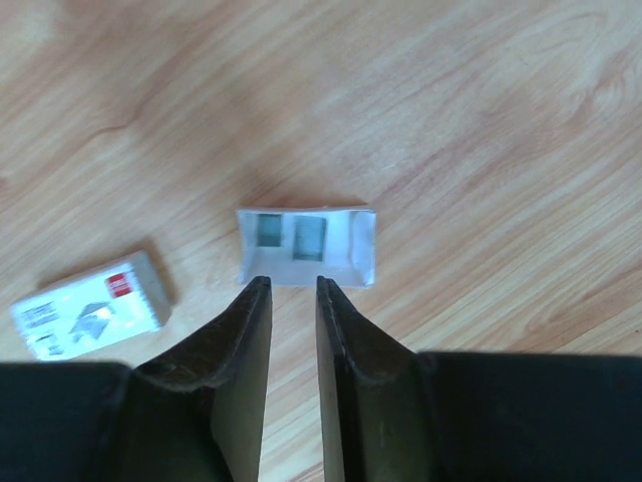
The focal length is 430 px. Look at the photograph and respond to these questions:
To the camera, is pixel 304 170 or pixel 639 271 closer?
pixel 304 170

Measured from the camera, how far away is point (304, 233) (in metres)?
0.174

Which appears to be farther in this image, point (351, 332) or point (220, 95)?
point (220, 95)

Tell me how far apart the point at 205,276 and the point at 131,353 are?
0.052 metres

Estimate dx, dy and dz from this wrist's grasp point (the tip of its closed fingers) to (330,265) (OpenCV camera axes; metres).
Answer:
(0.019, -0.007, 0.029)

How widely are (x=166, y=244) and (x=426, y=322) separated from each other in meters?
0.119

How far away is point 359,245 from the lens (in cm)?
17.4

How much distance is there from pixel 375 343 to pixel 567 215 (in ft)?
0.450

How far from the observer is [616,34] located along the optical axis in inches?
6.53

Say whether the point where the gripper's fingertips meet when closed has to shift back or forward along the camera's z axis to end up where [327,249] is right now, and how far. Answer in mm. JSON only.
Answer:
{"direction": "forward", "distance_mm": 28}

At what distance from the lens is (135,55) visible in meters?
0.155

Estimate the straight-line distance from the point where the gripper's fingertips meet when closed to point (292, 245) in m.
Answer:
0.032

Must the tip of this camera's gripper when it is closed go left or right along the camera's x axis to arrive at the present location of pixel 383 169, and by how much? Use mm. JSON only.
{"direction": "right", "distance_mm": 40}

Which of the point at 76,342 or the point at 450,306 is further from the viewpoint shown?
the point at 450,306

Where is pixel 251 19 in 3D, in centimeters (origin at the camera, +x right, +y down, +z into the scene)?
(-2.6, -8.1, 15.5)

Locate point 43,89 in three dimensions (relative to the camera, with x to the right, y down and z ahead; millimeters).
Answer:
(-106, -58, 156)

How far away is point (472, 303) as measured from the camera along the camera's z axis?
0.195m

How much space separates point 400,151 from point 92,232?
0.429 ft

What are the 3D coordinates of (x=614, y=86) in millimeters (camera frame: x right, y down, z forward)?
(113, -59, 171)

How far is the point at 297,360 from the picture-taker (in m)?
0.197

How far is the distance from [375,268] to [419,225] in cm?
2.6

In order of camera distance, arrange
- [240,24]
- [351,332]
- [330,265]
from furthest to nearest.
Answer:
[330,265], [240,24], [351,332]

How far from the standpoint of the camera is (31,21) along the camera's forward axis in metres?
0.149

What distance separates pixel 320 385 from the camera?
17.4cm

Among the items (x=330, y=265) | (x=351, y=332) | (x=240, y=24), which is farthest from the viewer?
(x=330, y=265)

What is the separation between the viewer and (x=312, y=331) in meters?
0.193

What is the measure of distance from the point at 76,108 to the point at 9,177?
0.134 feet
